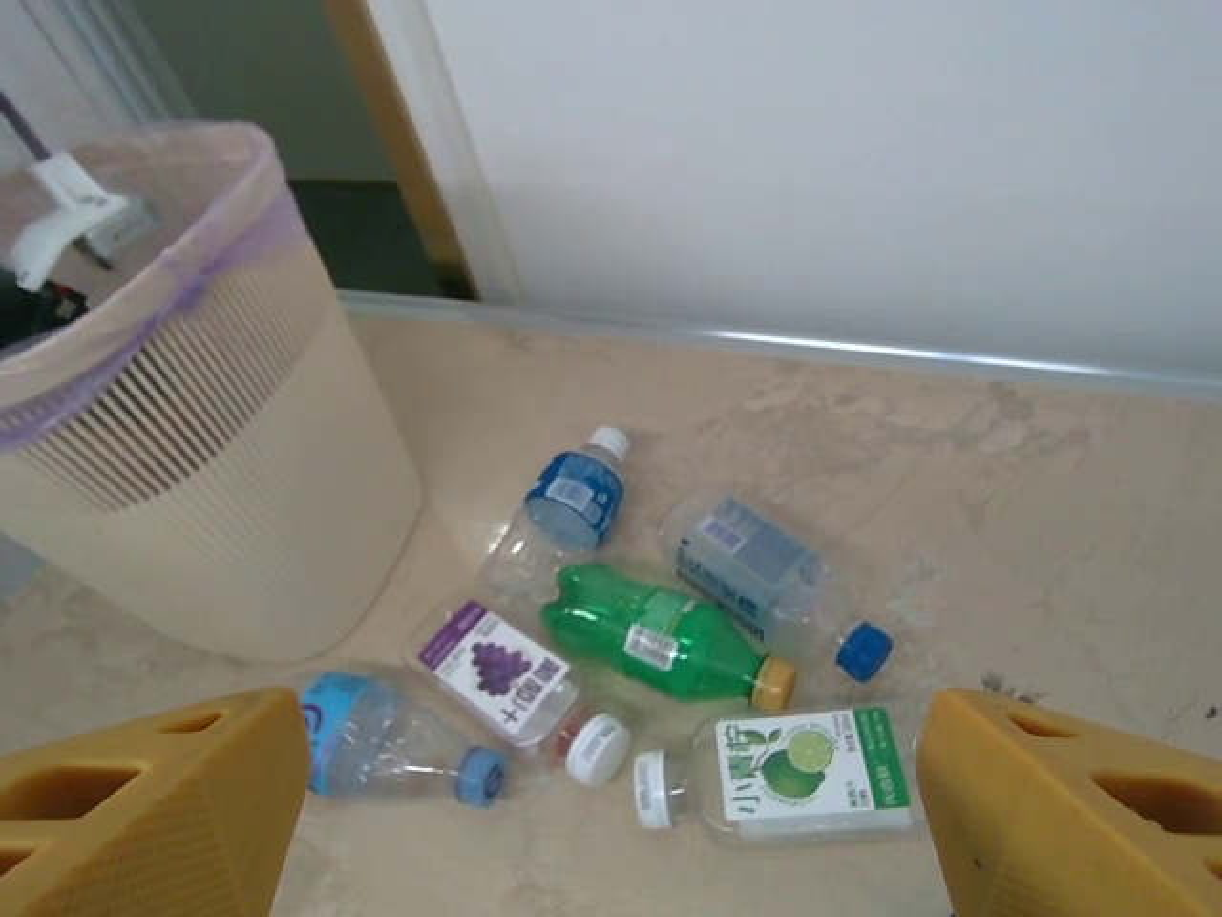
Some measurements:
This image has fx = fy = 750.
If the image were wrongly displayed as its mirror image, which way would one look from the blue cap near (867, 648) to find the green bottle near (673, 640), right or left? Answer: Right
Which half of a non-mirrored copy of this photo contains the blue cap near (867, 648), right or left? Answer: Right
